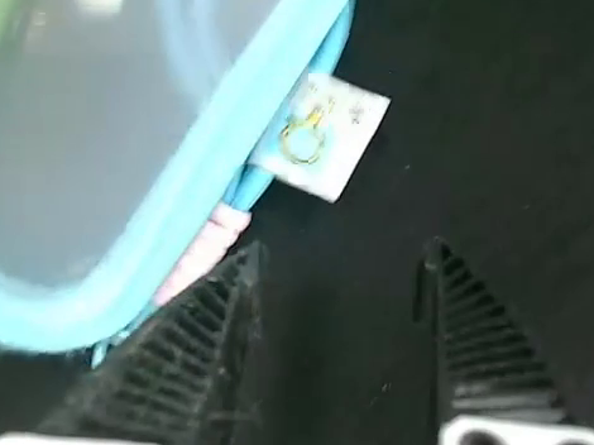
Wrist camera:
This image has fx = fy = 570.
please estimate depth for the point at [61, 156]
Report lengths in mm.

About 148 mm

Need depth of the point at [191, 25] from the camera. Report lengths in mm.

About 149 mm

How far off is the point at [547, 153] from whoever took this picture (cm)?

About 18.0 cm

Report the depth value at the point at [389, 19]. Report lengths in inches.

About 6.4 in

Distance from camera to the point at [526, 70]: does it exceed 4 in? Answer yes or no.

Yes

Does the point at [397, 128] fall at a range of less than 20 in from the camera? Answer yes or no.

Yes

